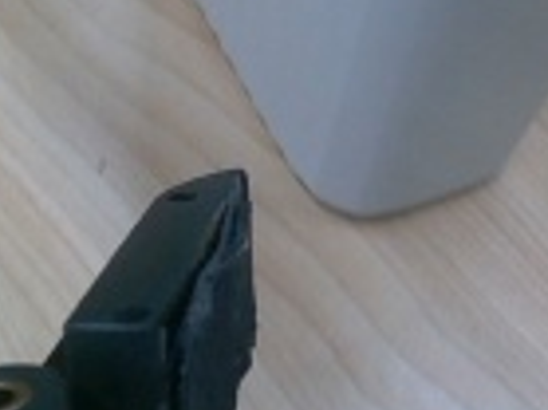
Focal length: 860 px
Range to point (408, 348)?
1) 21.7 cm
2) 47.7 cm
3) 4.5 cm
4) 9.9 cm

1

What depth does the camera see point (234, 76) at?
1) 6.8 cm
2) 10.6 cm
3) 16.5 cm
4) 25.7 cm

4

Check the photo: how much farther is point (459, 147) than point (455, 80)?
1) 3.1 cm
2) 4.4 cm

1

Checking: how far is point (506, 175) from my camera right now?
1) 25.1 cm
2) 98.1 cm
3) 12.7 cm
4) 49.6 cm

1

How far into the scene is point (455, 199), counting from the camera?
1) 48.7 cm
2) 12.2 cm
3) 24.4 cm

3

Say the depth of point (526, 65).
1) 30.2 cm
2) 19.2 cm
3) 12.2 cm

2

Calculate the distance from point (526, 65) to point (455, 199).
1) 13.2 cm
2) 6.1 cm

2

